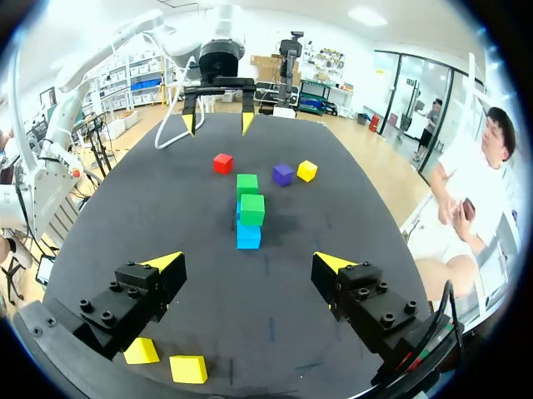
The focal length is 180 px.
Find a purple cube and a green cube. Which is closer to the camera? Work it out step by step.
Purple cube: pixel (284, 174), depth ≈ 32.9 cm
Green cube: pixel (252, 203), depth ≈ 22.2 cm
Comparison: 22.2 < 32.9
Closer to the camera: green cube
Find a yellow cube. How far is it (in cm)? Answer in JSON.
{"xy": [308, 169], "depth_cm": 35.2}
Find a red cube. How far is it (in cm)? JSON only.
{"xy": [222, 162], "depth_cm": 34.1}
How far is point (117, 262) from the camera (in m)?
0.18
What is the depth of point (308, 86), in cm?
358.4
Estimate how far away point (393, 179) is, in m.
1.95
